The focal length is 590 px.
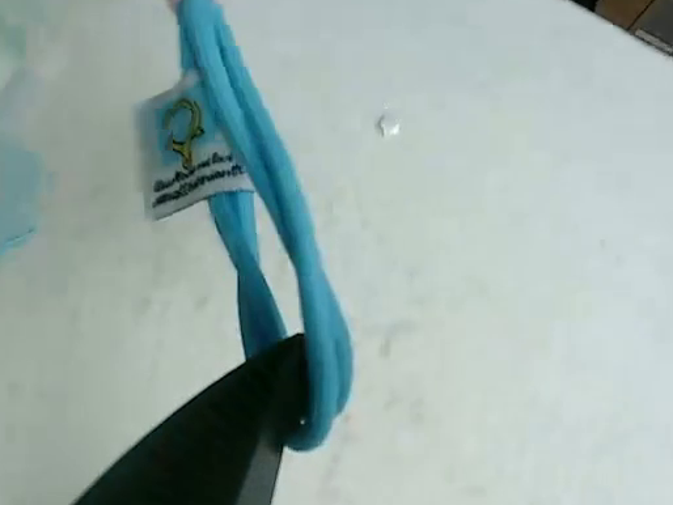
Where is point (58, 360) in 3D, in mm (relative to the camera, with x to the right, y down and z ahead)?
(-153, 60, 328)

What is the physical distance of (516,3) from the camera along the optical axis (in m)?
0.448

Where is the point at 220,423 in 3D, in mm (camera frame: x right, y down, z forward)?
(-21, 31, 106)

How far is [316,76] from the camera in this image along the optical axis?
403mm

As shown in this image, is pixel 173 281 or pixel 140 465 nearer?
pixel 140 465

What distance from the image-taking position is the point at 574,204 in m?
0.395

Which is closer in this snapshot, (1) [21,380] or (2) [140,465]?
(2) [140,465]

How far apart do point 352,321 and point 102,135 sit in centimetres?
19.1

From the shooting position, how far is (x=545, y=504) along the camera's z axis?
330 millimetres

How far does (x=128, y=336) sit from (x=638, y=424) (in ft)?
1.003

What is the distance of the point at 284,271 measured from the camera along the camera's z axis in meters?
0.359

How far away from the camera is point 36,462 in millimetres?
311

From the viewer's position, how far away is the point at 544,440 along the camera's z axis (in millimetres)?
342

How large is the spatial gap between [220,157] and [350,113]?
0.863 ft

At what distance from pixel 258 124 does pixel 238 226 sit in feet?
0.098

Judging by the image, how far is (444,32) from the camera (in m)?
0.430
